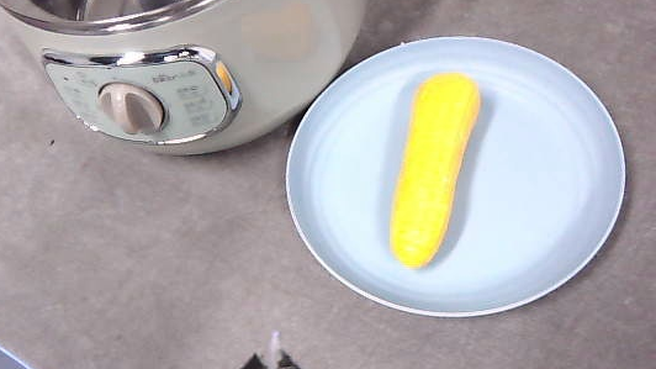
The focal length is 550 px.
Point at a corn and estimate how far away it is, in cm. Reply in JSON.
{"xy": [433, 168], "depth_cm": 33.3}
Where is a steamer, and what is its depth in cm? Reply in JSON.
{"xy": [274, 51], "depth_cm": 33.8}
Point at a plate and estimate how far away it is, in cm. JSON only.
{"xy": [551, 174], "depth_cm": 35.3}
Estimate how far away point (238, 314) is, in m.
0.363
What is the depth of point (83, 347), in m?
0.378
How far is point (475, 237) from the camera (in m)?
0.347
